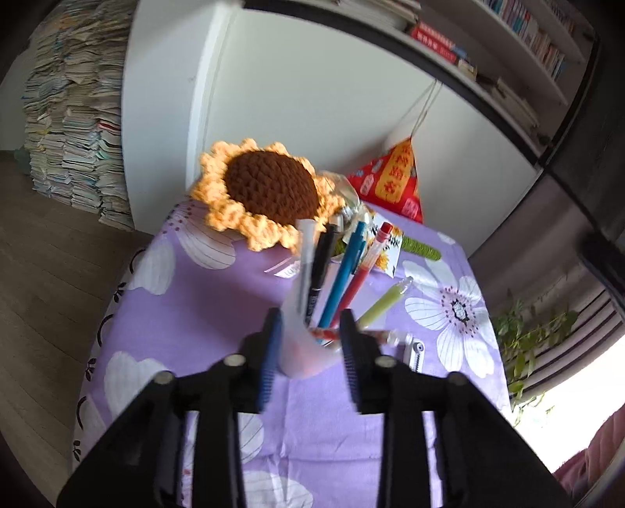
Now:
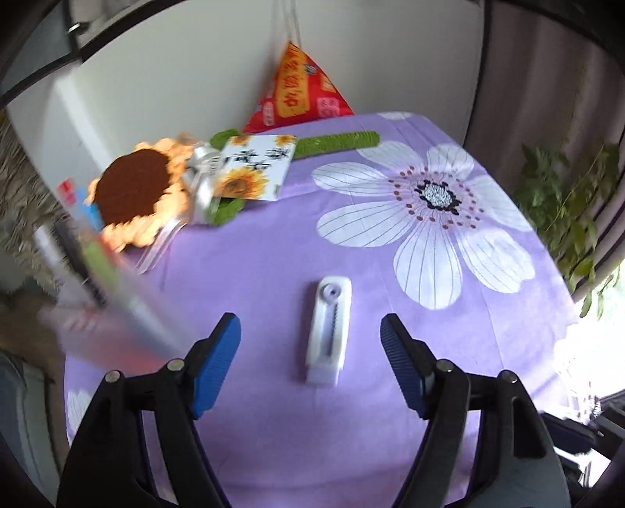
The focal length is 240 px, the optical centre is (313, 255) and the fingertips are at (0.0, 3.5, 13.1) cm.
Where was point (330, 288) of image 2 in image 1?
[419, 345]
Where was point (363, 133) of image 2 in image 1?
[434, 250]
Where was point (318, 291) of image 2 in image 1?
[412, 345]
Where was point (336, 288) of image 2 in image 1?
[421, 346]
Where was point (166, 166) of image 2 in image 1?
[318, 195]
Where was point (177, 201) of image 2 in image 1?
[317, 231]
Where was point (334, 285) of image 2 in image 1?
[419, 344]
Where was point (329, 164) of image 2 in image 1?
[411, 262]
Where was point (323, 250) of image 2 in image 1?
[407, 320]
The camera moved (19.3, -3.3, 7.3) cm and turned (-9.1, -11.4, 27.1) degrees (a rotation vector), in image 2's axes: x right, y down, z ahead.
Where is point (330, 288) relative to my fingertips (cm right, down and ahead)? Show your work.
Match in image 1: (419, 345)
Lens distortion: too large to triangulate
Depth ≈ 16.3 cm
Right of the camera = (x − centre x) × depth / focal length = (330 − 313) × 16.3 / 240 = 1.2 cm
Down from the camera = (y − centre y) × depth / focal length = (288 − 255) × 16.3 / 240 = 2.2 cm
From the fingertips = (right, down, depth) − fingertips = (1.2, 2.2, 16.3) − (0.0, 3.5, 13.1) = (1.2, -1.3, 3.2) cm
Between the fingers? no
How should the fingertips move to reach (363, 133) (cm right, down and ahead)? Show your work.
Match in image 1: (434, 250)
Lens distortion: too large to triangulate
Depth ≈ 27.4 cm
Right of the camera ≈ 6.3 cm
Down from the camera ≈ -15.5 cm
From the fingertips = (right, down, depth) − fingertips = (6.3, -15.5, 27.4) − (0.0, 3.5, 13.1) = (6.3, -19.0, 14.3) cm
Between the fingers? no
